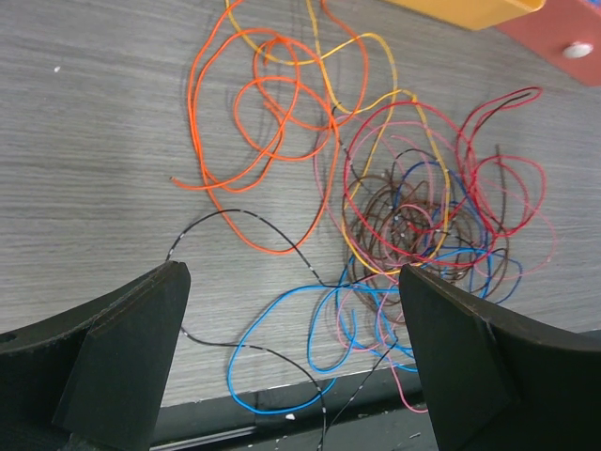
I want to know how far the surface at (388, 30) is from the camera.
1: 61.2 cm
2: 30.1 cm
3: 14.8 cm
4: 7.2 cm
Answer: 2
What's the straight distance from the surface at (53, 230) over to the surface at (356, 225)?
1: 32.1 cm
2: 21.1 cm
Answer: 2
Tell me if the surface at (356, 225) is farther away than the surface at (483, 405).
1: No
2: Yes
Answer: 2
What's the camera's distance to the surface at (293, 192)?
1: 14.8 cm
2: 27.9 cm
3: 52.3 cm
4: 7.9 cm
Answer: 2
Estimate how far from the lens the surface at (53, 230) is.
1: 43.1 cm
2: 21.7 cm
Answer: 2
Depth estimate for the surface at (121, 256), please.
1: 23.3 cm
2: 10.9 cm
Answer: 1
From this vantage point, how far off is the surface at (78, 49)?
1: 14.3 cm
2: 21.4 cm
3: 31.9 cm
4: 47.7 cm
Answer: 2
